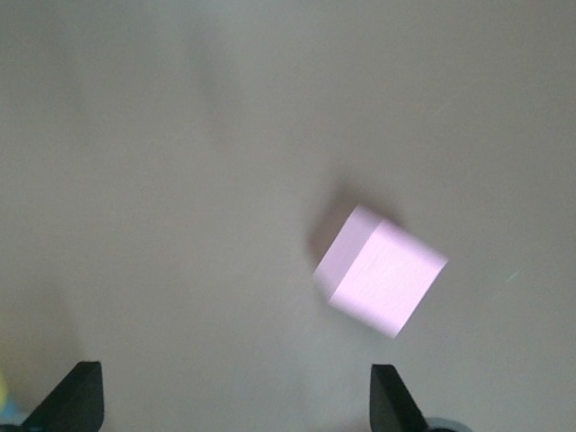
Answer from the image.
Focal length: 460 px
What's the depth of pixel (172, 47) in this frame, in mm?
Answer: about 338 millimetres
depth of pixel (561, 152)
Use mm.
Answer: about 393 millimetres
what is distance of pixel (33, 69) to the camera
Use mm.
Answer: about 327 millimetres
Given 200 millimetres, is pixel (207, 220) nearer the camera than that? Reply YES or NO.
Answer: NO
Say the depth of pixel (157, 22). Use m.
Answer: about 0.333 metres
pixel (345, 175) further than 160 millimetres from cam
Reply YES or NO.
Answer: YES
